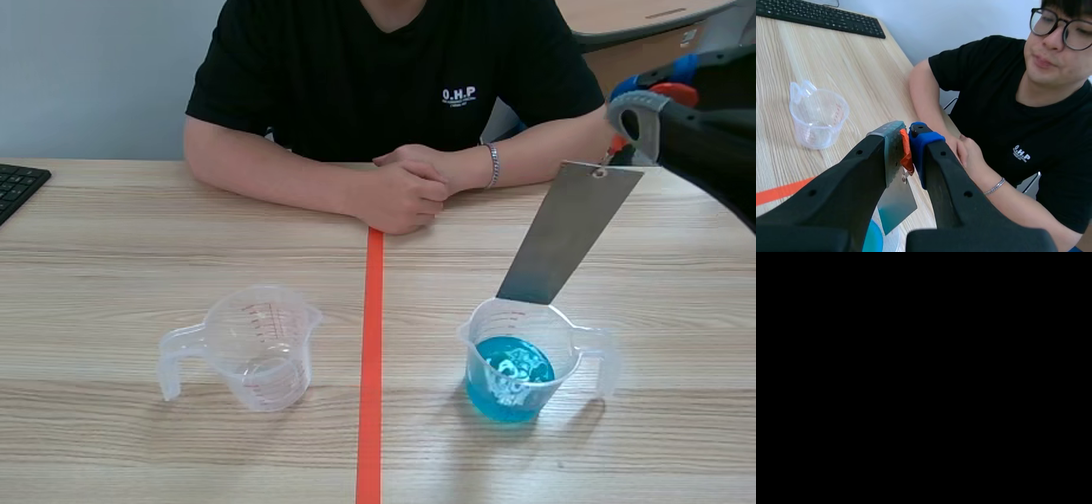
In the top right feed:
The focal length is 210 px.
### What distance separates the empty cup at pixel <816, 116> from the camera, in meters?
I'd estimate 0.428 meters.

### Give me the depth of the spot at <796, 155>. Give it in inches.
Depth: 14.6 inches.

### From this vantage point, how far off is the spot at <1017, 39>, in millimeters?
It's 550 millimeters away.

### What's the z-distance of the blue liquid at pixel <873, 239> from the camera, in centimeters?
Maybe 31.9 centimeters.

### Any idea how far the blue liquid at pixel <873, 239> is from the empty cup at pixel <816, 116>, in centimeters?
Estimated: 26.9 centimeters.

